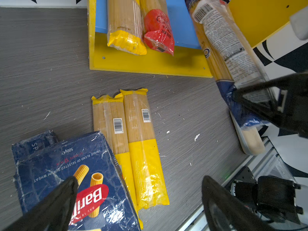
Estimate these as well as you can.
Measured from the fingertips, the narrow spaghetti box seen at (34, 144) is 27 centimetres away.
